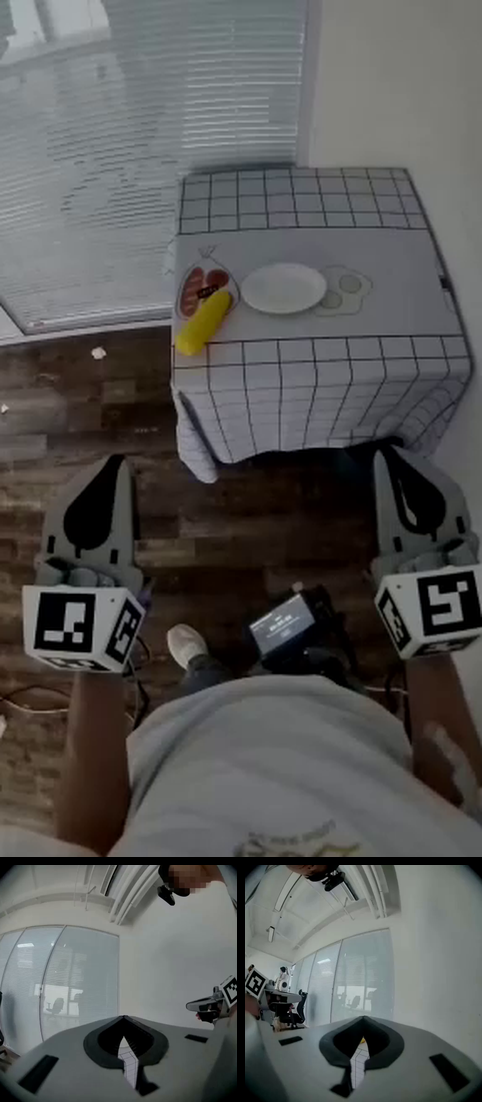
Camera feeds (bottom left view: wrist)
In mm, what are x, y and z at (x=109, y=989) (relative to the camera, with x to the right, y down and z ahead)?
(-132, 74, 966)

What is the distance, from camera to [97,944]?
1021mm

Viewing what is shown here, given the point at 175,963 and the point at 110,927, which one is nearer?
the point at 175,963

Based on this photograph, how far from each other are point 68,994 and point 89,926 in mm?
1235

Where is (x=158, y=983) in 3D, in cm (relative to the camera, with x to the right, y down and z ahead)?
(46.3, -0.2, 72.8)

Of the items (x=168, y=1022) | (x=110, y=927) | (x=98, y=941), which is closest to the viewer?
(x=168, y=1022)

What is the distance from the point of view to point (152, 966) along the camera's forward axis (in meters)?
0.83

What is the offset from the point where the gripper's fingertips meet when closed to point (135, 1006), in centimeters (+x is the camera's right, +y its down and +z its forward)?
(25.0, 30.9, 93.5)

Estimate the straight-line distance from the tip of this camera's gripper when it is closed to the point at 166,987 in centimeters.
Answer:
71.6

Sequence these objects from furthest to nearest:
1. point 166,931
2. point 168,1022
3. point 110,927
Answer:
point 110,927, point 166,931, point 168,1022

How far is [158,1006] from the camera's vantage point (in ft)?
2.28

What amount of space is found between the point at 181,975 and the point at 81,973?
44.38 inches

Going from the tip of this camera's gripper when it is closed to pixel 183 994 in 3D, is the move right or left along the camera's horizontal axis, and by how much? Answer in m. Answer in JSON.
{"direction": "right", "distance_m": 0.553}

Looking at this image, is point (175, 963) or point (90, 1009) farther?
point (90, 1009)

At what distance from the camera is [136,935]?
1.23m

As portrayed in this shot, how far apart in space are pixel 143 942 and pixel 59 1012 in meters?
1.58

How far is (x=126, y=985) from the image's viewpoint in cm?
106.1

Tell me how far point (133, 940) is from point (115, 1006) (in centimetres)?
132.0

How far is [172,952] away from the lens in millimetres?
595

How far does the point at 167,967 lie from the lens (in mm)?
641

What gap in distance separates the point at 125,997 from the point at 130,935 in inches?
51.90

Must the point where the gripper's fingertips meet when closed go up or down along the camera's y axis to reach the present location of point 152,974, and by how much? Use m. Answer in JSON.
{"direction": "up", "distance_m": 0.167}

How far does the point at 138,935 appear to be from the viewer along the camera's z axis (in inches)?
45.84

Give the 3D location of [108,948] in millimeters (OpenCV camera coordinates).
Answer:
(-176, -581, 1082)

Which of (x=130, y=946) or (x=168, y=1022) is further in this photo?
(x=130, y=946)

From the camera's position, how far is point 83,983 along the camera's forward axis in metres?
0.85

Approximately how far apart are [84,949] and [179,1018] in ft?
4.63
